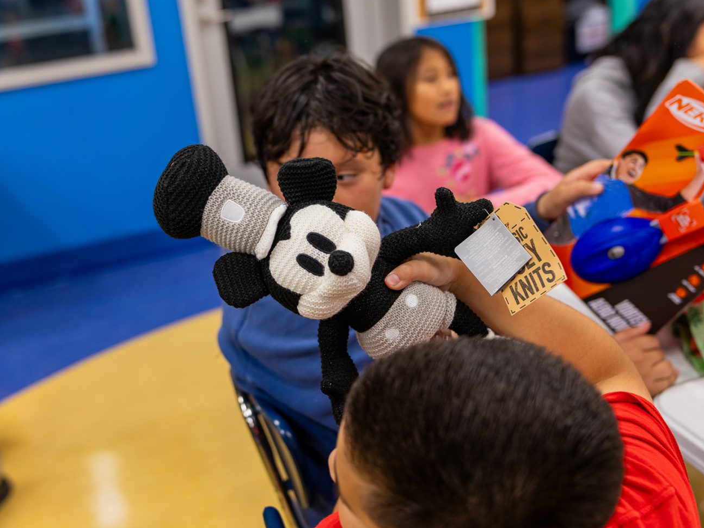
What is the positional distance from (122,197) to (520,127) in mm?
2395

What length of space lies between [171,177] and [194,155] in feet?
0.08

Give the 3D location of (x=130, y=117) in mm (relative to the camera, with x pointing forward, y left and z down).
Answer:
(2717, 876, -578)

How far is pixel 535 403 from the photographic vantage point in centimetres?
42

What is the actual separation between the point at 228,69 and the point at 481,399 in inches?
110

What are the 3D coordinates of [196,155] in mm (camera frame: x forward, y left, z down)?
(513, 117, -81)

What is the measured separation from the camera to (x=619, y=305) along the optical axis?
2.80ft

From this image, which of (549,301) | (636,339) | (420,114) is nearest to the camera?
(549,301)

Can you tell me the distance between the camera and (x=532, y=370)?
43 centimetres

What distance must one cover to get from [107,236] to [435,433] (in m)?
2.63

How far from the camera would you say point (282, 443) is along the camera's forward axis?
2.67 feet

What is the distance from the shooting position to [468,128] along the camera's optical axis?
5.71 feet

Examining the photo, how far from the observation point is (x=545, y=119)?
4.18 metres

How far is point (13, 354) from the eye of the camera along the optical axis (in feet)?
7.48

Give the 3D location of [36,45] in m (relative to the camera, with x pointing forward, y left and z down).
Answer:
(2.56, 1.16, -0.81)

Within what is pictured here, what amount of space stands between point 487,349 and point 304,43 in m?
3.06

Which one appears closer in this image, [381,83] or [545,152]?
[381,83]

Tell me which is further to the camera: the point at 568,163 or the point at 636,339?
the point at 568,163

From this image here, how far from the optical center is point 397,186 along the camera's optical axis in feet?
5.08

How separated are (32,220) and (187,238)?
2.39m

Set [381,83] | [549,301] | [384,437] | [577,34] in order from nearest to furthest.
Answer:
[384,437]
[549,301]
[381,83]
[577,34]

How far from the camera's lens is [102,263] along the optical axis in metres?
2.87

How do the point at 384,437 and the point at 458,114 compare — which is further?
the point at 458,114
